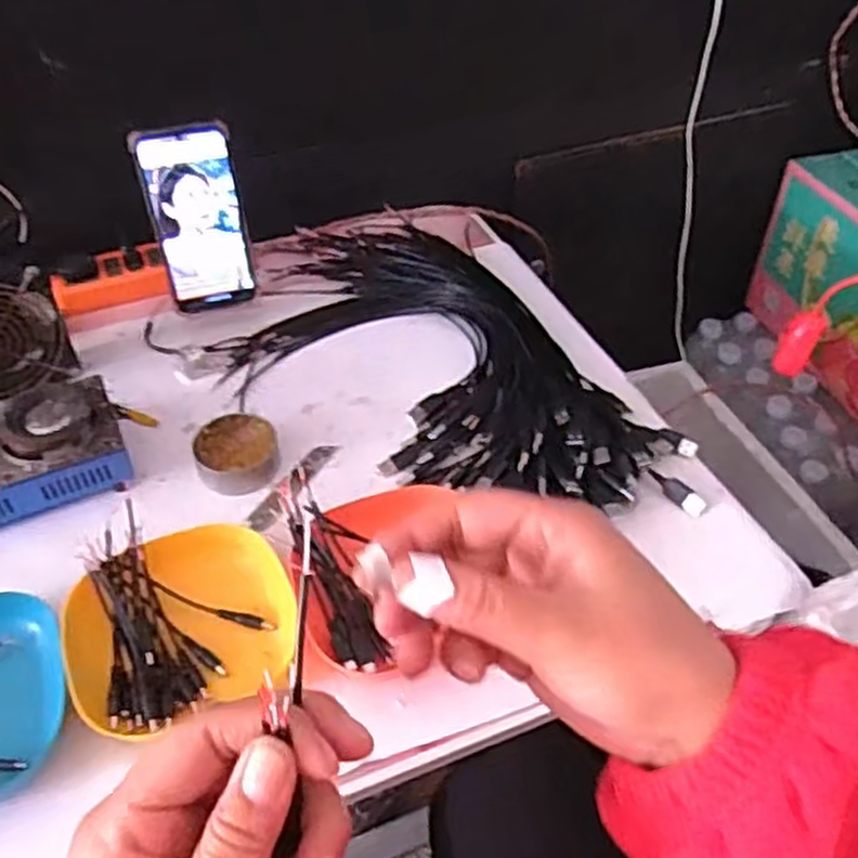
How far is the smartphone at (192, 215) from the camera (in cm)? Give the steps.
Opposite edges: (176, 126), (212, 308)
True size across the line of sight ≈ 16.3 cm
Size in pixels = √((212 − 176)² + (308 − 126)²) = 186 px
Focal length ≈ 820 px
Distance = focal length × true size ÷ size in pixels = 820 × 16.3 ÷ 186 = 71.9 cm
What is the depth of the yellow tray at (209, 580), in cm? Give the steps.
Opposite edges: (65, 679), (296, 591)
True size across the line of sight ≈ 16.3 cm
Size in pixels = √((296 − 65)² + (679 − 591)²) = 247 px
Distance = focal length × true size ÷ size in pixels = 820 × 16.3 ÷ 247 = 54.1 cm
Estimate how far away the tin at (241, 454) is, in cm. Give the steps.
Opposite edges: (192, 454), (280, 454)
True size across the line of sight ≈ 6.9 cm
Size in pixels = 280 − 192 = 88 px
Distance = focal length × true size ÷ size in pixels = 820 × 6.9 ÷ 88 = 64.3 cm
